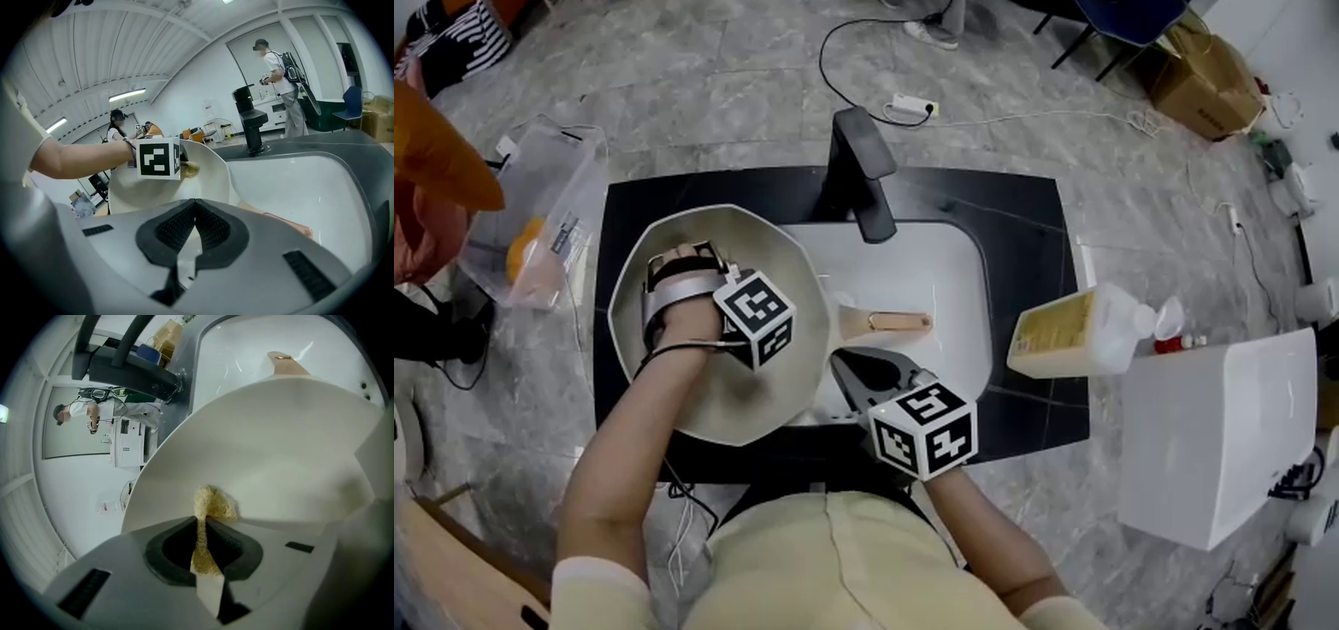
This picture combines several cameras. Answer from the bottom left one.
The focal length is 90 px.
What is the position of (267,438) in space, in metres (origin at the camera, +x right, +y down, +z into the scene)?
(0.087, -0.043, 0.100)

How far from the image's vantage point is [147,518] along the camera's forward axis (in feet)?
0.299

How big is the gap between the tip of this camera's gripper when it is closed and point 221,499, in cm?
3.0

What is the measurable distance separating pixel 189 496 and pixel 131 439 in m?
2.179

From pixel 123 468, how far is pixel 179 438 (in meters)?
2.607

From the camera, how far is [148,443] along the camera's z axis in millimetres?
1931

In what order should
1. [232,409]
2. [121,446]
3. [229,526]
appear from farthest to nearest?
[121,446] → [232,409] → [229,526]

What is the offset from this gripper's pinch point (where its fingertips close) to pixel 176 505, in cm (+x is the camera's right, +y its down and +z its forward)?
(-3.7, -1.2, 0.1)

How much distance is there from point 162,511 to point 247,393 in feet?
0.573

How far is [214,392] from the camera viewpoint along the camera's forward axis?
12.8cm

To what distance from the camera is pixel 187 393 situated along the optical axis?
0.132m

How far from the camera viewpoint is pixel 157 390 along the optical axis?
0.417 feet

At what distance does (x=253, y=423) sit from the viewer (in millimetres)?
100

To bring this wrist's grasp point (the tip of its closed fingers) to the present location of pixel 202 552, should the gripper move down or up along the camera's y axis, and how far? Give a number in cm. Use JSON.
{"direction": "down", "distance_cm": 4.0}

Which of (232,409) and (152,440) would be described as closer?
(232,409)

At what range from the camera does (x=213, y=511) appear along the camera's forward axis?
116 millimetres

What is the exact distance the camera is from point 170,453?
109 mm

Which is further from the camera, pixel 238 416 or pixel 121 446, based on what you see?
pixel 121 446

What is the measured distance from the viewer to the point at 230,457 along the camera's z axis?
0.118 meters

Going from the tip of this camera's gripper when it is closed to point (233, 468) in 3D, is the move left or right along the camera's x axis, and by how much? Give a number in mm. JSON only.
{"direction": "right", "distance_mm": 38}

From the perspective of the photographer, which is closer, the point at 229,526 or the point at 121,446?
the point at 229,526

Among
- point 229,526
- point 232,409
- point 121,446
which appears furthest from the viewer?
point 121,446

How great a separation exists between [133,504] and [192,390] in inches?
7.57

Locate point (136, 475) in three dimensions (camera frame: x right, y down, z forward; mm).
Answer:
(-1663, 84, 2193)

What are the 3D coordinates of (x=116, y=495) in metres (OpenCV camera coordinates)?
(-2.068, 0.590, 1.847)

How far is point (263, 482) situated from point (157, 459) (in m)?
0.135

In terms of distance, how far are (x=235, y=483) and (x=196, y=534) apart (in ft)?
0.264
